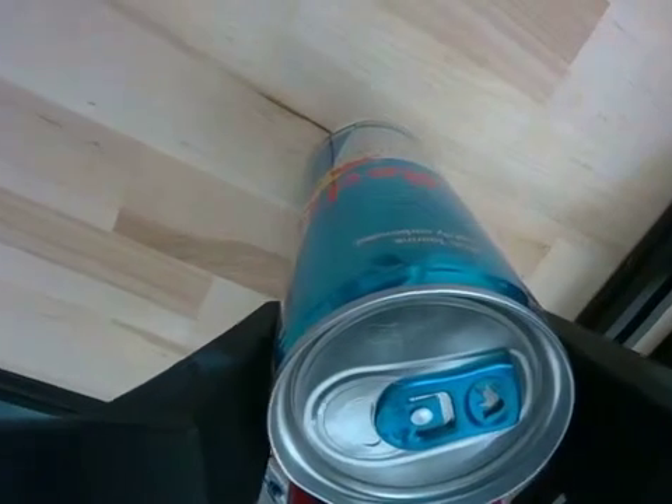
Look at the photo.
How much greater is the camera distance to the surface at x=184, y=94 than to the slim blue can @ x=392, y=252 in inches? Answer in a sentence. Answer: The surface at x=184, y=94 sits deeper in the scene than the slim blue can @ x=392, y=252, by 4.2 inches.
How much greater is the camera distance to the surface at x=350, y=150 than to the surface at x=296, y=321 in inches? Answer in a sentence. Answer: The surface at x=350, y=150 sits deeper in the scene than the surface at x=296, y=321, by 2.8 inches.
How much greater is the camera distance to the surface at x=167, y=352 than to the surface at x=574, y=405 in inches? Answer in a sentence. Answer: The surface at x=167, y=352 sits deeper in the scene than the surface at x=574, y=405, by 6.3 inches.
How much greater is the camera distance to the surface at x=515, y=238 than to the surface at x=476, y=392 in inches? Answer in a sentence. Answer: The surface at x=515, y=238 sits deeper in the scene than the surface at x=476, y=392, by 5.3 inches.
